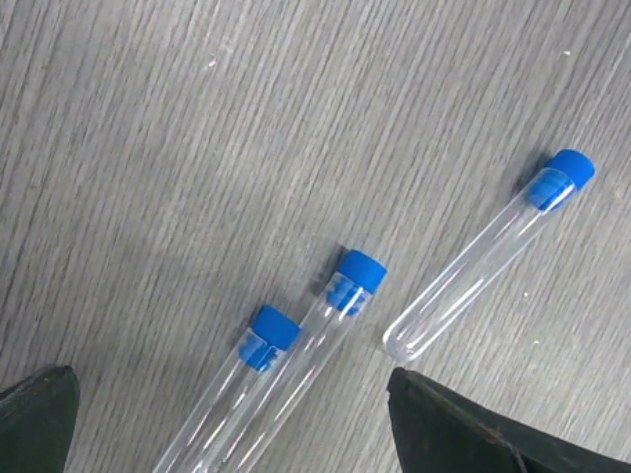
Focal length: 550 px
Input: Determine the length of the blue-capped tube at x=533, y=209. No need to be exact. Answer in a sentence.
Output: It comes to about 8cm.
